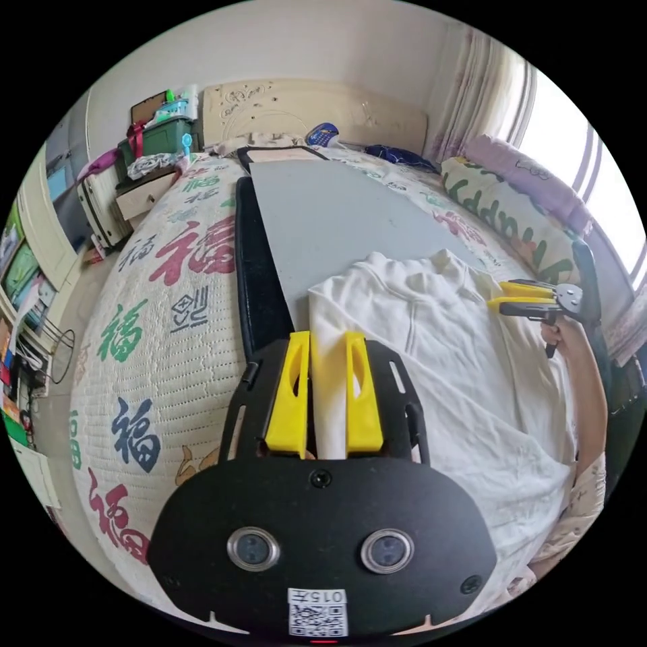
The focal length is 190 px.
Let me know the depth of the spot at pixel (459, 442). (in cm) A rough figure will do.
about 17 cm
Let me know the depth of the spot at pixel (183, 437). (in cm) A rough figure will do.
about 16 cm
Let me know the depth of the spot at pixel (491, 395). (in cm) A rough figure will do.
about 21 cm
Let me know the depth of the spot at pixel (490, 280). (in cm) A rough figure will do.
about 32 cm
